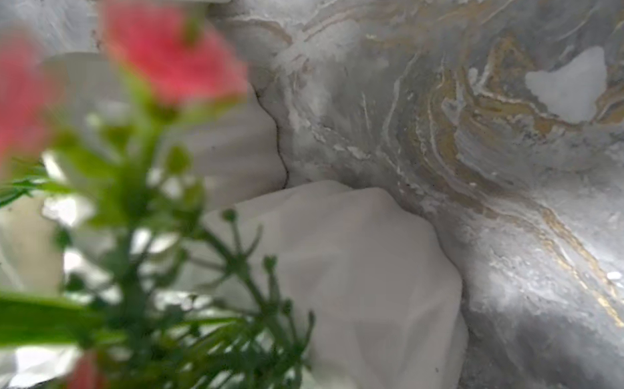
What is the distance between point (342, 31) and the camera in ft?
0.514

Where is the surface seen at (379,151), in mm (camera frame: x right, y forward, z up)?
(24, 155, 14)

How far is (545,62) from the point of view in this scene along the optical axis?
0.381 ft

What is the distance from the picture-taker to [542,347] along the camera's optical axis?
0.128 metres

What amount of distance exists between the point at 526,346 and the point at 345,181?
8.1 cm

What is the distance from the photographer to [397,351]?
0.101m

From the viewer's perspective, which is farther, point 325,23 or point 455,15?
point 325,23

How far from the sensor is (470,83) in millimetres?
131

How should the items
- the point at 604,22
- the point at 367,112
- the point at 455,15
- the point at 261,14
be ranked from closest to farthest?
the point at 604,22 < the point at 455,15 < the point at 367,112 < the point at 261,14

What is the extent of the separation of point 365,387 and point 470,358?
69 mm

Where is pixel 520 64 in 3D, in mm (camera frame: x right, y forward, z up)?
(60, 120, 35)

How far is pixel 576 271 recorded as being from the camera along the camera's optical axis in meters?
0.119

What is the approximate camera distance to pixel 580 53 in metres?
0.110

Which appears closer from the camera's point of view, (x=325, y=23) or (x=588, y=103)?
(x=588, y=103)

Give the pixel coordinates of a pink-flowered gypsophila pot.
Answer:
(363, 274)

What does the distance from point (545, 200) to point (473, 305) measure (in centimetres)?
4.1

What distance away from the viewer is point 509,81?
4.85 inches

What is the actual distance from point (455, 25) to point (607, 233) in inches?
2.83
